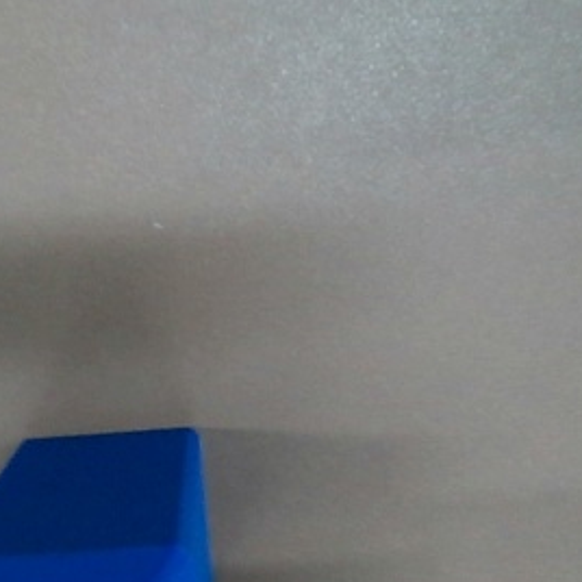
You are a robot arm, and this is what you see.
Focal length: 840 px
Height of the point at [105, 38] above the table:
0 cm
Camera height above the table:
19 cm
